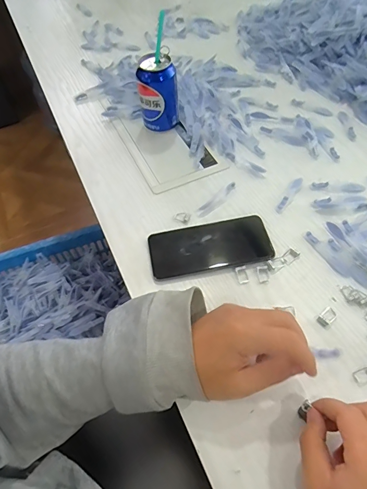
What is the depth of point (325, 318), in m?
0.422
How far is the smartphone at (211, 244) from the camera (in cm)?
49.0
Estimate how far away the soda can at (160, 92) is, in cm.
61.3
